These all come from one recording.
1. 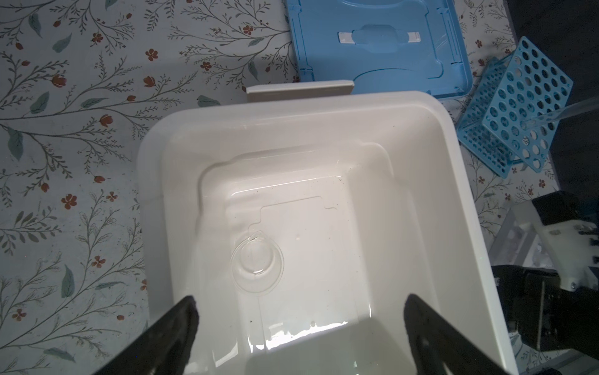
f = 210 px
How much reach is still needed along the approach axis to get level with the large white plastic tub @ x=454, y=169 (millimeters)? The along-axis distance from the fingertips to the large white plastic tub @ x=454, y=169 works out to 98 mm.
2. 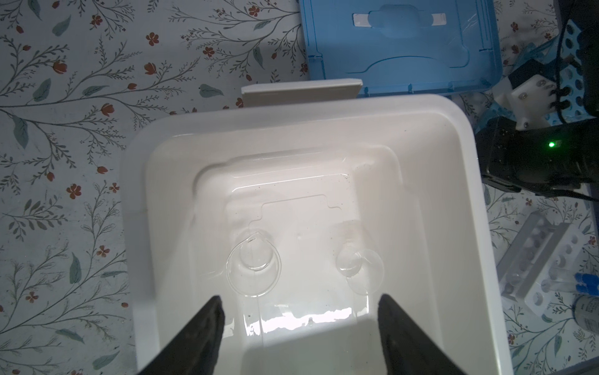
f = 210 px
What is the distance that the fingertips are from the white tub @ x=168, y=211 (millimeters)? The Euclidean distance from the gripper fingertips to the white tub @ x=168, y=211 is 105 mm.
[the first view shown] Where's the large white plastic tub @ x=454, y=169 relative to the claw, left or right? For alignment with the large white plastic tub @ x=454, y=169, the direction of travel is right.
